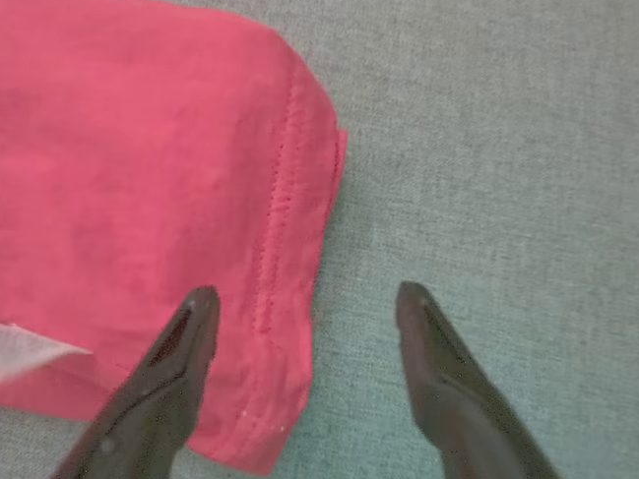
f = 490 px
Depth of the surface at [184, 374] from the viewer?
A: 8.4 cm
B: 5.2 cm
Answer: A
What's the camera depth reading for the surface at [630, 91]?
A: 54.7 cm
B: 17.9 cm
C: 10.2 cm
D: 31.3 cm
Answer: B
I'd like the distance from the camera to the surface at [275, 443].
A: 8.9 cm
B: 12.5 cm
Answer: B
